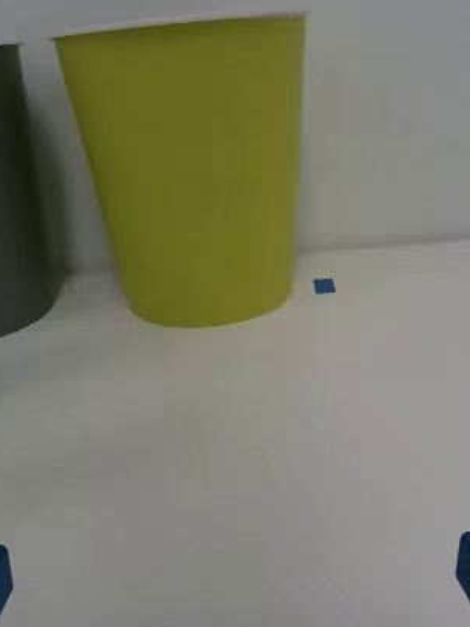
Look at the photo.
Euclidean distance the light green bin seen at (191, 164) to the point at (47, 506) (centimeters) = 27
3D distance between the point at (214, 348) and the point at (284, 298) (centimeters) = 11
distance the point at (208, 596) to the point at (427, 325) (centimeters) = 31
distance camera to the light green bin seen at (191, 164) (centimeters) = 47
